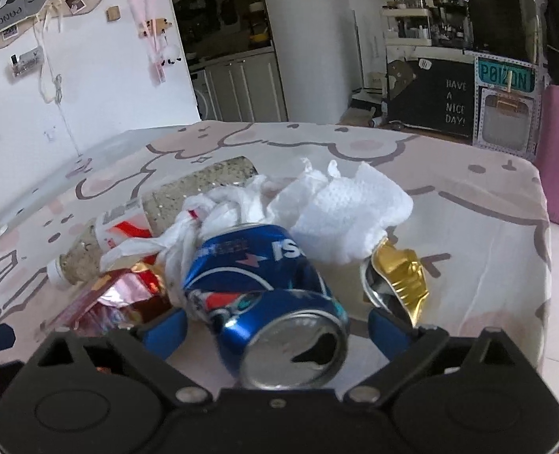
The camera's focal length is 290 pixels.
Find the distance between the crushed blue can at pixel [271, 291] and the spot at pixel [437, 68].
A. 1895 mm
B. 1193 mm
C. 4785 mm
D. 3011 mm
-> A
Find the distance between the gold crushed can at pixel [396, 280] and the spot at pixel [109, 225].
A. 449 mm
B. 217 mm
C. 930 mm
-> B
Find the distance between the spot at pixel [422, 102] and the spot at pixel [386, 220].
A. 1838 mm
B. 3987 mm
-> A
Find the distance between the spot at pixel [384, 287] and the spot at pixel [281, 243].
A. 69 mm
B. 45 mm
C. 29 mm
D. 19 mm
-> A
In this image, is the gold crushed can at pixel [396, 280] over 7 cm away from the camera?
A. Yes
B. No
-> A
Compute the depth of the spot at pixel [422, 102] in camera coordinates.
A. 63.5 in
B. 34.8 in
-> A
